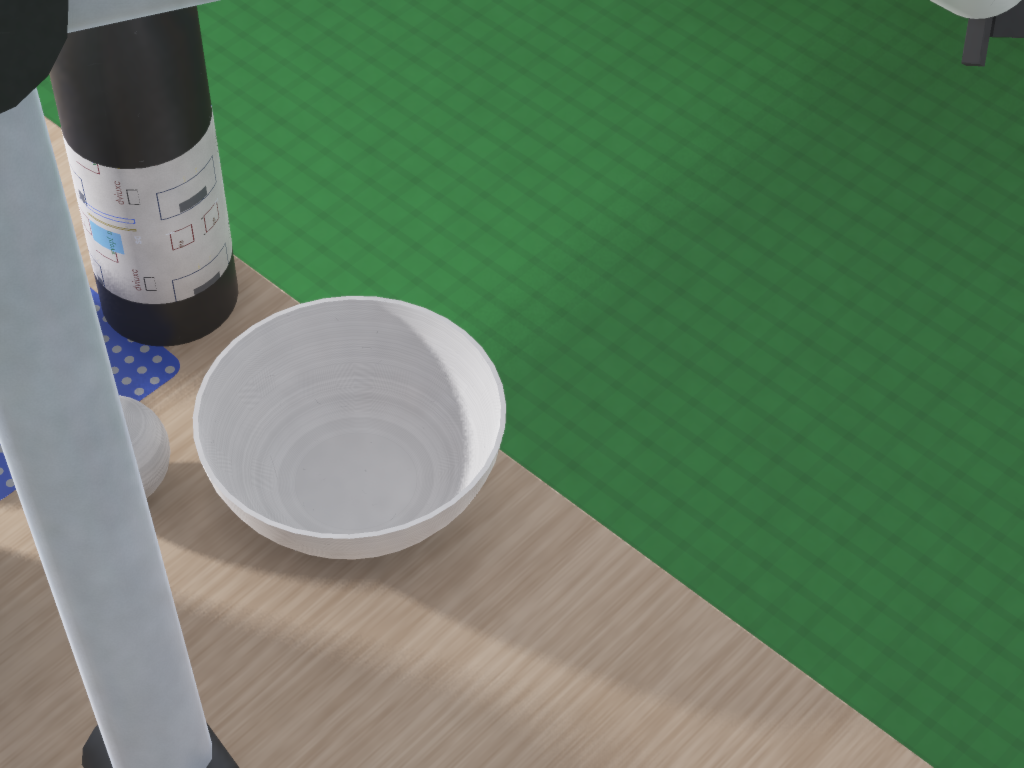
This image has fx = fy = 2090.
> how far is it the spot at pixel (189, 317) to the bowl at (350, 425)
13 cm.
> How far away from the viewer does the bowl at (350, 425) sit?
127 cm.
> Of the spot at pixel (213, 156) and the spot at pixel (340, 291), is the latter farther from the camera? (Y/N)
Y.
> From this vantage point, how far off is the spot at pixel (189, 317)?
130 cm.
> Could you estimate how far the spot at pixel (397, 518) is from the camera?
123 cm.
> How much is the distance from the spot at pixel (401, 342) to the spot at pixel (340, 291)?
122 cm.
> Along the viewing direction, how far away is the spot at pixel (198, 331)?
132 cm.
